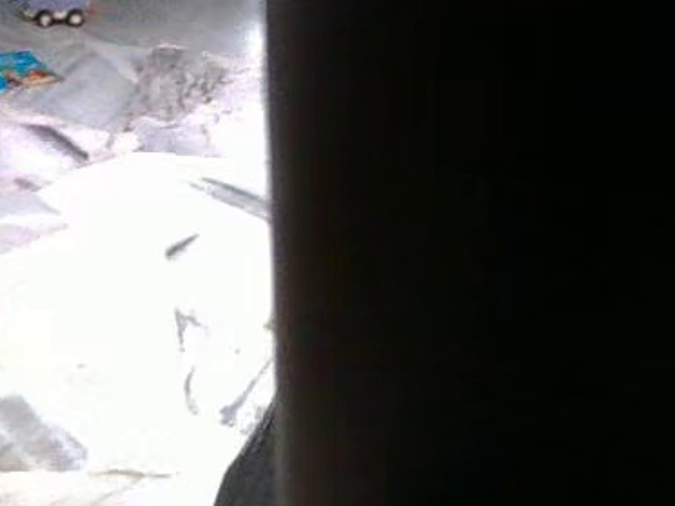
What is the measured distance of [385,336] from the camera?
62 mm

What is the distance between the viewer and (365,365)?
64 millimetres

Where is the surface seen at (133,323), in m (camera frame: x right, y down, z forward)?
(-0.338, 0.118, 1.221)

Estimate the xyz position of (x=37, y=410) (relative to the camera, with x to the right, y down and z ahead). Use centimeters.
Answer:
(-42.7, 22.5, 104.7)

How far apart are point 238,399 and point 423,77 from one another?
110.1 centimetres

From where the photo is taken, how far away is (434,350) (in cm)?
6.1

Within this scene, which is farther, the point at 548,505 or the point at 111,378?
the point at 111,378

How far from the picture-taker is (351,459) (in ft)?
0.218

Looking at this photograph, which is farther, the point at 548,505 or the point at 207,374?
the point at 207,374

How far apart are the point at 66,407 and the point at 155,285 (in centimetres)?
30.9

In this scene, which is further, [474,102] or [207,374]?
[207,374]

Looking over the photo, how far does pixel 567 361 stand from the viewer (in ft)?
0.193

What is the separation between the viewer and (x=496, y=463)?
0.202ft

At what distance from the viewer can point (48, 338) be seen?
116.5 cm

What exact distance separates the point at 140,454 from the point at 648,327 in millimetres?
1036

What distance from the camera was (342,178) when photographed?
0.199 feet

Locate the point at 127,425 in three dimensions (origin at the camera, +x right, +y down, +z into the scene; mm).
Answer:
(-300, 247, 1050)

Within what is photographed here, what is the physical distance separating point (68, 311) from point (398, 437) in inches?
49.06

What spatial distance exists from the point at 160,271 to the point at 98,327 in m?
0.178

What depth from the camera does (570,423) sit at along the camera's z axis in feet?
0.195
